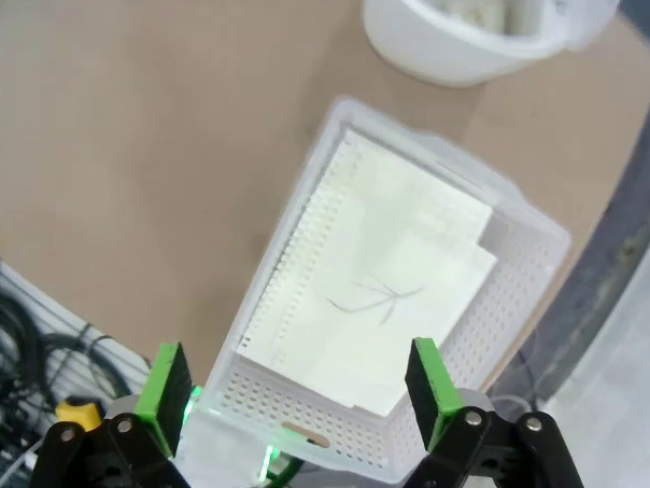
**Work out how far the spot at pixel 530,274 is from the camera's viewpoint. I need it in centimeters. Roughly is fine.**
30

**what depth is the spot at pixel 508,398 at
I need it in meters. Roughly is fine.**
1.34

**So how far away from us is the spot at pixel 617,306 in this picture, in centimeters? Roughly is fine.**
122

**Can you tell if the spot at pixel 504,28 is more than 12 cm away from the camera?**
Yes

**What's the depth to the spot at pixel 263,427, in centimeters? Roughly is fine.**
33

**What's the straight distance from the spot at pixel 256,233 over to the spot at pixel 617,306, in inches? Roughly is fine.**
60

